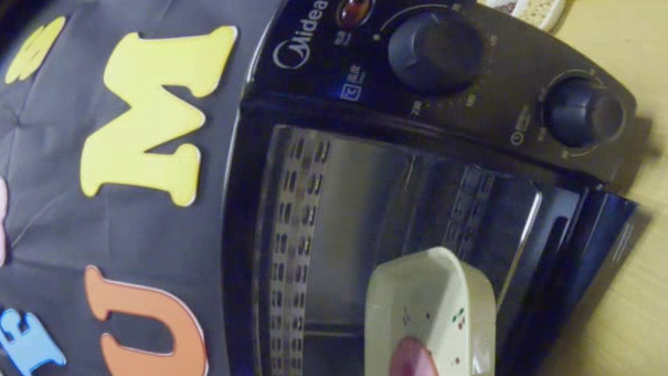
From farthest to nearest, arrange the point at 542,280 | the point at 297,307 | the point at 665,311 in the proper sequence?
the point at 297,307 → the point at 542,280 → the point at 665,311

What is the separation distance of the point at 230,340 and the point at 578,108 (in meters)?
0.189

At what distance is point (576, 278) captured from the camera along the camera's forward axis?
0.154 metres

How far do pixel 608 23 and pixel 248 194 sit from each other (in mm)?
283

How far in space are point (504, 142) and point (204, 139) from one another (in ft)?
1.933

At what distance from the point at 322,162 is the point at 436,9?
14.2 centimetres

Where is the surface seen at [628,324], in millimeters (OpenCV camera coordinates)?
(162, 82, 132)

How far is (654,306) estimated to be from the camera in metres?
0.119

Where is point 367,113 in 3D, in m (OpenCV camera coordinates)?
(0.010, -0.031, 0.128)

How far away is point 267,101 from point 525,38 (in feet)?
0.342

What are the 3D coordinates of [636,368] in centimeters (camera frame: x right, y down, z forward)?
(16.2, 11.0, 11.6)

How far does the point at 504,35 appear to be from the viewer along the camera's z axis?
122mm

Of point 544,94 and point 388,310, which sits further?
point 388,310

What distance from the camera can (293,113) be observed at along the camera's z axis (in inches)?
5.00

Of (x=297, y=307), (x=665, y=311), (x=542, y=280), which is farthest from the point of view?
(x=297, y=307)

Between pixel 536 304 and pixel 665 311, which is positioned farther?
pixel 536 304

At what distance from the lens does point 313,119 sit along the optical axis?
0.130 metres

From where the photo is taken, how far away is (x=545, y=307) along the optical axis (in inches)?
6.69

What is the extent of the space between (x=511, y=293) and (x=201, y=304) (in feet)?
2.264

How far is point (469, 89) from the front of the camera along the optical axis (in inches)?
4.96

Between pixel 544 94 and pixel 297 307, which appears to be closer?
pixel 544 94

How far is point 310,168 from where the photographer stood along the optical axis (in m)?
0.238

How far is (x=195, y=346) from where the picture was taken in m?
0.729
